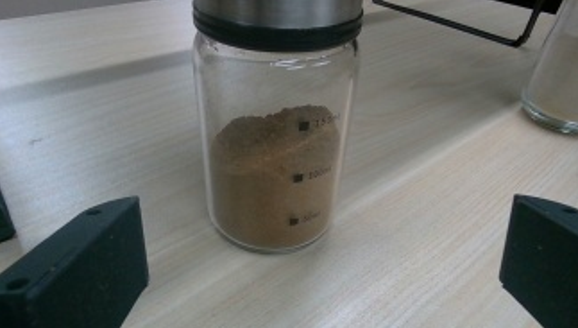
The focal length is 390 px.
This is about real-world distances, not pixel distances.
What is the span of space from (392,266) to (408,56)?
26.4 centimetres

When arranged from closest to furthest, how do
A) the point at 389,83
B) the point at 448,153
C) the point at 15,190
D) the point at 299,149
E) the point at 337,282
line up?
1. the point at 299,149
2. the point at 337,282
3. the point at 15,190
4. the point at 448,153
5. the point at 389,83

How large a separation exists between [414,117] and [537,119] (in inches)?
3.29

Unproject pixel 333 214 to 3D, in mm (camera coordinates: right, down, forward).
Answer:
(20, 22, 171)

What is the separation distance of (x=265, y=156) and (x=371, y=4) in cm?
46.8

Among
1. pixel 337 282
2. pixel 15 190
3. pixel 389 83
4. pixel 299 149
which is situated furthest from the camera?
pixel 389 83

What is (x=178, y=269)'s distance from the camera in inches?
5.88

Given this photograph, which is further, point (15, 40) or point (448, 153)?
point (15, 40)

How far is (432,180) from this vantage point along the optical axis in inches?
8.19

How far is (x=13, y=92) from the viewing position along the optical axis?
0.26 m

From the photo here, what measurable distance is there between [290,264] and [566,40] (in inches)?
8.48

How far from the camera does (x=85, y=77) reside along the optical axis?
29.0 centimetres

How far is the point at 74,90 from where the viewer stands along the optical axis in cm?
27.0

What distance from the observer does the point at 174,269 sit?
0.15m

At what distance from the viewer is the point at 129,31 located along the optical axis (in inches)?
15.11

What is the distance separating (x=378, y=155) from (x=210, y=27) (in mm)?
140

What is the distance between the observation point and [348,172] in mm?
209

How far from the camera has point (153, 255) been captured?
0.15 meters

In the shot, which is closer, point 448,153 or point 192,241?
point 192,241

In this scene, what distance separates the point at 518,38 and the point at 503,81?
11.7cm

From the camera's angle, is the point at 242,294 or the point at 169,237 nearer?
the point at 242,294

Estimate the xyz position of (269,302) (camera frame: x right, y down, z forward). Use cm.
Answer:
(-0.7, 5.0, 14.0)

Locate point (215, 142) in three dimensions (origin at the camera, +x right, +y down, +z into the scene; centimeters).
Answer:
(-2.5, -0.7, 13.5)
